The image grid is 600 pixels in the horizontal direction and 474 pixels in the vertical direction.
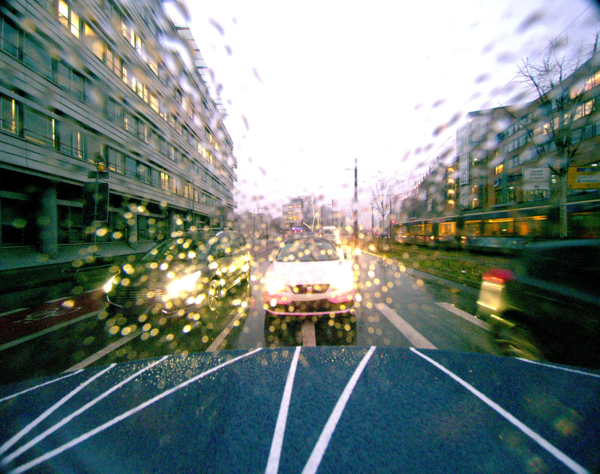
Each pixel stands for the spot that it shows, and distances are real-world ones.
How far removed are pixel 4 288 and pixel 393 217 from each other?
52495 mm

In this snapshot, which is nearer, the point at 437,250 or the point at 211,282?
the point at 211,282

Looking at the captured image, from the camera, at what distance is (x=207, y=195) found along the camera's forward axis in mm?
31728

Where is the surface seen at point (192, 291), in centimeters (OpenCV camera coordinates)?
(-188, 95, 387)

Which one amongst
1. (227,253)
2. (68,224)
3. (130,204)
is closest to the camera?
(227,253)

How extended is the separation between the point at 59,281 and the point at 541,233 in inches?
893

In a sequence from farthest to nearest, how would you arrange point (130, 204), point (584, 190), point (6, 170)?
1. point (584, 190)
2. point (130, 204)
3. point (6, 170)

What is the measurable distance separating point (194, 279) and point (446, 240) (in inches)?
851

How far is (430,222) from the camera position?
73.0ft

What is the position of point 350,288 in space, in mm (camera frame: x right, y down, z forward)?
(892, 909, 3931)

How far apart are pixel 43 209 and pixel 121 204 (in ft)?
20.0

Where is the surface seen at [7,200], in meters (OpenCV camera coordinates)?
(-12.93, -1.62, 9.73)

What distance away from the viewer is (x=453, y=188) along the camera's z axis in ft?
211

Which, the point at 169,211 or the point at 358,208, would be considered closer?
the point at 169,211

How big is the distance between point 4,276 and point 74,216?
5.31 meters

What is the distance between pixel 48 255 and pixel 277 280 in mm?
13785

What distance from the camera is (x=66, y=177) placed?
36.8ft

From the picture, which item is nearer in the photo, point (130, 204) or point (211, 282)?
point (211, 282)

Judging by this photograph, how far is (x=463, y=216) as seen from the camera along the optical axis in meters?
17.8

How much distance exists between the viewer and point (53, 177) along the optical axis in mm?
10612

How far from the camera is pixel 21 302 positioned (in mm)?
9868

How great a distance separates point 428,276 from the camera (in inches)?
313

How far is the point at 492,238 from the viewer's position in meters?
15.0
